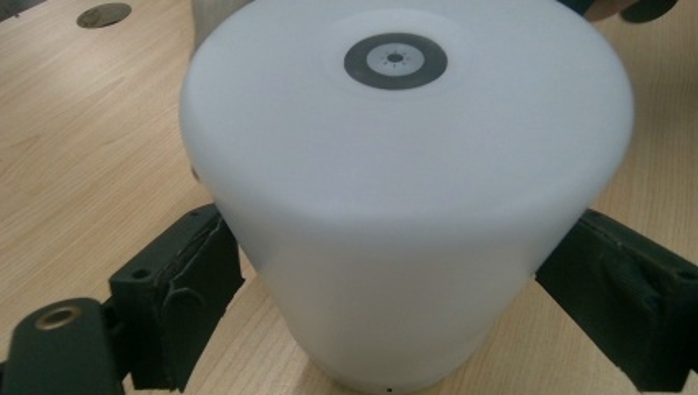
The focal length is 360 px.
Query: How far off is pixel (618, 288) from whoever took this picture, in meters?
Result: That's 0.071 meters.
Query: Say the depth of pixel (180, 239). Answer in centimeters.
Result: The depth is 7.4 centimeters.
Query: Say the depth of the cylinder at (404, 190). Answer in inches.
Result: Somewhere near 1.9 inches.
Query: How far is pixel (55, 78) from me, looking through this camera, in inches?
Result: 11.1 inches, roughly.
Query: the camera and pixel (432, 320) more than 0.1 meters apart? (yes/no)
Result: No
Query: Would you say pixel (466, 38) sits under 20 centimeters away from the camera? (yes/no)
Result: Yes
